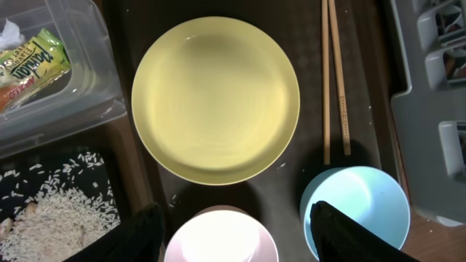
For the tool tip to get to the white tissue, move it 223 millimeters left, 52 millimeters up and 181 millimeters forward.
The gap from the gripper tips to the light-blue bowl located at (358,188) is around 252 millimeters.
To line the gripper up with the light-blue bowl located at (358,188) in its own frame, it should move 154 millimeters right and 120 millimeters down.
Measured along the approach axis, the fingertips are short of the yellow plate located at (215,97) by 195 millimeters.
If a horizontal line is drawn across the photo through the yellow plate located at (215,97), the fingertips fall below it.
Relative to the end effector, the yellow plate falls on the left.
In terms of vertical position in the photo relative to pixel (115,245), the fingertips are further up.
